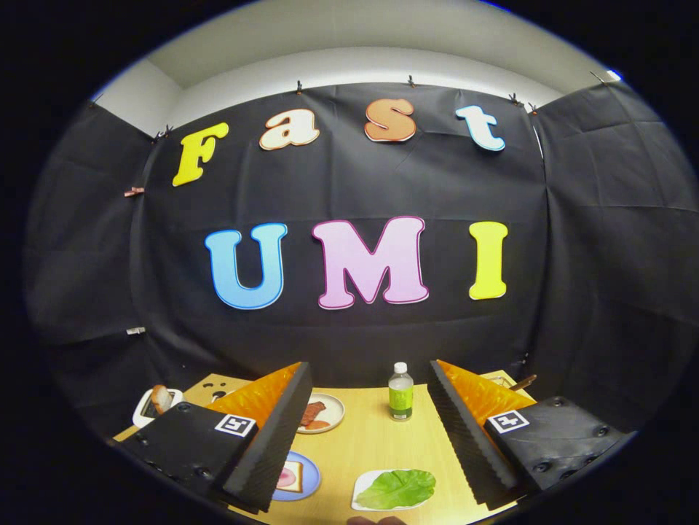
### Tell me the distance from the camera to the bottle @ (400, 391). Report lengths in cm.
Approximately 47.0 cm.

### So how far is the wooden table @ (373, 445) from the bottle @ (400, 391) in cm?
Approximately 17.7 cm.

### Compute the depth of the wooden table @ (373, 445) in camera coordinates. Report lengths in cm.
Approximately 39.9 cm.

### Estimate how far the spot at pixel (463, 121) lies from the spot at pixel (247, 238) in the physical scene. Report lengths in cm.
Approximately 100.8 cm.

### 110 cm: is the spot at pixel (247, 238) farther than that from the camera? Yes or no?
No.

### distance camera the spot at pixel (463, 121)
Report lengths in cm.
Approximately 75.1 cm.

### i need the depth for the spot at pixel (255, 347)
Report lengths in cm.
Approximately 78.7 cm.

